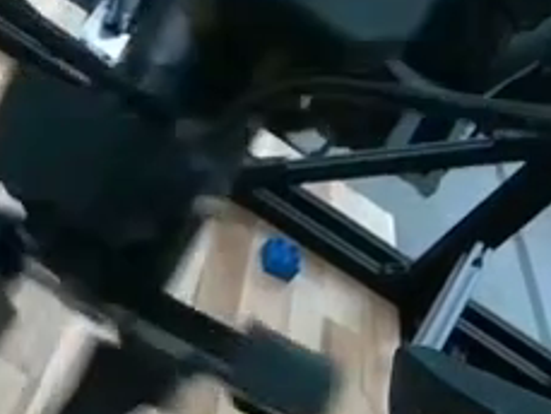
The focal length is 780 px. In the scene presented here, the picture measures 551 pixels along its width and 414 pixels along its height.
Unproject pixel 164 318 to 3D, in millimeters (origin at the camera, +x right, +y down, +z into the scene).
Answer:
(-36, 36, 248)

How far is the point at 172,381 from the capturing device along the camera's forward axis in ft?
0.783

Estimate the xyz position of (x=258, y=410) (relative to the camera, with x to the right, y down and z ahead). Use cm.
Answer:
(-0.5, 6.0, 23.3)

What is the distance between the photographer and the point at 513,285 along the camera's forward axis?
3.367m

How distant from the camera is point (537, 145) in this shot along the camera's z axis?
0.780 metres

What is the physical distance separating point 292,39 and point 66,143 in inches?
2.52

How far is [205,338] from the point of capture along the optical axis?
245 mm

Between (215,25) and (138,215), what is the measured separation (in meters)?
0.056

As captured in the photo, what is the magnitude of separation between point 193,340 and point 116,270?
0.033 m

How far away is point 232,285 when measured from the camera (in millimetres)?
716

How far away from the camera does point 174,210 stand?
0.222 meters

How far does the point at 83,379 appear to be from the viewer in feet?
0.781

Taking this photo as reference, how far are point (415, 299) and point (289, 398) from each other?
64.6 centimetres

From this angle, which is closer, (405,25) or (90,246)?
(405,25)

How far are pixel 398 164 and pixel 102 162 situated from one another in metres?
0.613

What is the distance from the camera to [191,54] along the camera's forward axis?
23.3 centimetres

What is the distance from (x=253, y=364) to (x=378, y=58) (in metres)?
0.094

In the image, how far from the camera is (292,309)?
74.7cm

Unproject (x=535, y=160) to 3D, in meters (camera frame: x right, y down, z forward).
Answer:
(0.231, -0.042, 0.786)
